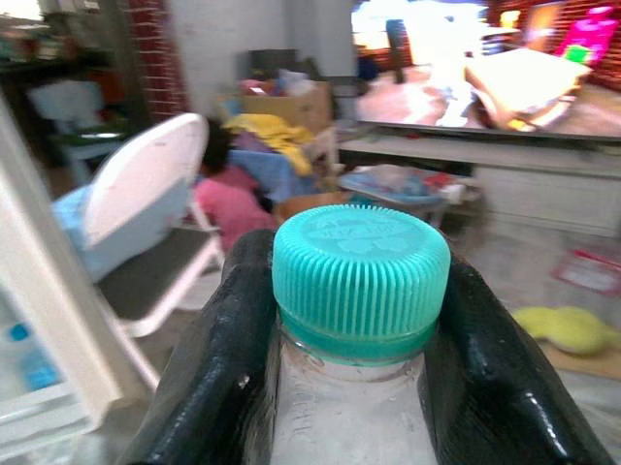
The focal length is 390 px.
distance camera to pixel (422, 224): 3.0in
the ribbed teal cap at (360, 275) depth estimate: 2.4in
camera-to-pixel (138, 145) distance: 27.6in
